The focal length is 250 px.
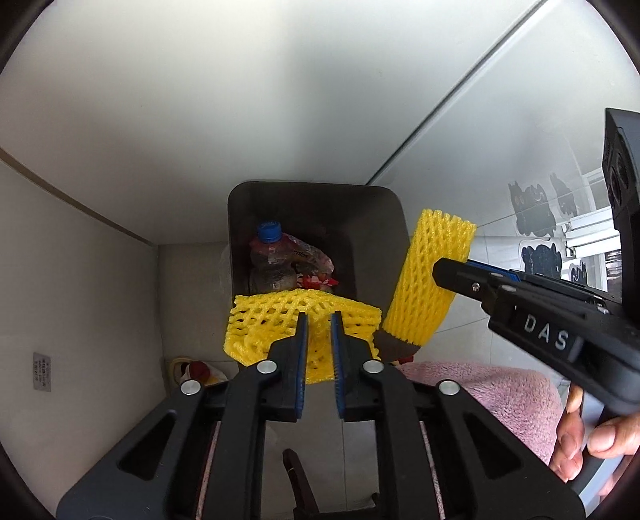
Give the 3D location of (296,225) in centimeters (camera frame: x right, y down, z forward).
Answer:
(-3.4, -4.7, 34.8)

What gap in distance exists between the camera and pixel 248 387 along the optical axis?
6.6 cm

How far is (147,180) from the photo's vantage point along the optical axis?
0.637ft

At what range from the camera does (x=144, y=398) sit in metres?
0.32

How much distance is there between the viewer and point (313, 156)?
0.20 meters

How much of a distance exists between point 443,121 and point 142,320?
54.4 cm

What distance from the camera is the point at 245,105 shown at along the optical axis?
129 mm

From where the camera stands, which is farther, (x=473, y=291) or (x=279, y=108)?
(x=279, y=108)

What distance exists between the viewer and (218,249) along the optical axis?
0.52 m

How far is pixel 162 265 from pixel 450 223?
22.01 inches

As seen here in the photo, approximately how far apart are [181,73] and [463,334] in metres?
0.85

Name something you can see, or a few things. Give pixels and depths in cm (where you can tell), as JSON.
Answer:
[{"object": "yellow foam net", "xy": [272, 324]}, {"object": "dark trash bin", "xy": [384, 224], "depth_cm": 29.8}, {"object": "blue-capped plastic bottle", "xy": [269, 252], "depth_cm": 30.8}, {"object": "pink fluffy cloth", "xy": [500, 396]}]

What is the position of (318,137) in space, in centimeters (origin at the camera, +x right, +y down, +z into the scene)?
(-0.2, -9.4, 17.5)

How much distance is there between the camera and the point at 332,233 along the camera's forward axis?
0.39 meters

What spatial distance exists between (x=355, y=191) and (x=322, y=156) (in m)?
0.08

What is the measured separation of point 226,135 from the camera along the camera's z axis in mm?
158

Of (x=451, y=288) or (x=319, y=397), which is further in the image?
(x=319, y=397)

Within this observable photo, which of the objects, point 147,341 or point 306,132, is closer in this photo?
point 306,132
